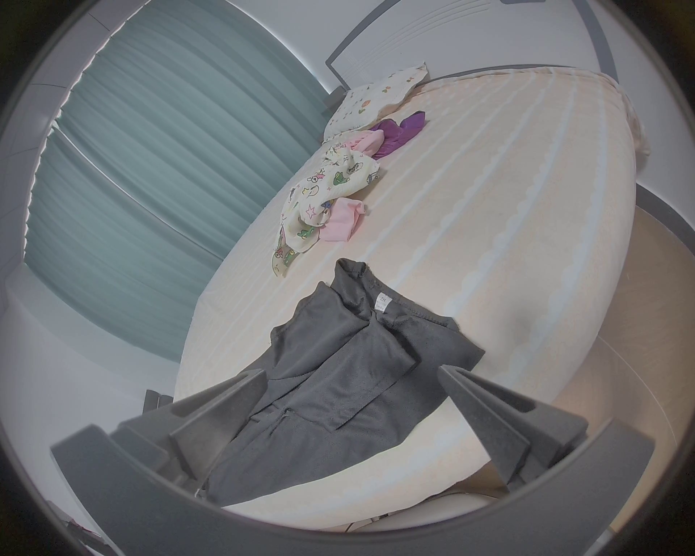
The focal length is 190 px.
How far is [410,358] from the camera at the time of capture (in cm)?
14.9

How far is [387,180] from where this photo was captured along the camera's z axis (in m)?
0.36

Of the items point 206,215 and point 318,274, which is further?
point 206,215

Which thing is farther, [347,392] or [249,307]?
[249,307]

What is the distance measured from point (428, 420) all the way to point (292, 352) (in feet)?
0.65

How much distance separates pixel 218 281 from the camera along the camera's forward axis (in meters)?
0.96

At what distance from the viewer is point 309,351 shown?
224mm

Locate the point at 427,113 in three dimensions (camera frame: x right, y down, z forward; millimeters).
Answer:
(242, -496, 425)

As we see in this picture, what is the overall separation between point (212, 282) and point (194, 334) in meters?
0.43

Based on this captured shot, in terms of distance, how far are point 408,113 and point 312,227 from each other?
55.2 centimetres

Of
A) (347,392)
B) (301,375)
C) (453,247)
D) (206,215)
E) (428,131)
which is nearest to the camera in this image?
(347,392)

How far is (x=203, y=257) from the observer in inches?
56.43

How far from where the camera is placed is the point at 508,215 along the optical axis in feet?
0.55

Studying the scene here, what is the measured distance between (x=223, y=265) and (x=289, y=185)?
2.306 feet

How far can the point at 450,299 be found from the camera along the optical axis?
0.559 feet

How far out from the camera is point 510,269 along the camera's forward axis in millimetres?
144

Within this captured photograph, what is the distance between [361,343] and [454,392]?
129 millimetres

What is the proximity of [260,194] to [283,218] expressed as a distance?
1.24m

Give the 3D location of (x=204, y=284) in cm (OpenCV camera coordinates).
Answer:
(-138.9, 6.1, 155.1)

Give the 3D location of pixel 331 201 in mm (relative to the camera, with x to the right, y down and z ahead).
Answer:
(-32, -148, 346)

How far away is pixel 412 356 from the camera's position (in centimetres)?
15.7

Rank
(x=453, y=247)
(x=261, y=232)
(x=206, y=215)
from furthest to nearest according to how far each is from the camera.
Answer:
(x=206, y=215)
(x=261, y=232)
(x=453, y=247)

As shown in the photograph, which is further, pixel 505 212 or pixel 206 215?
pixel 206 215
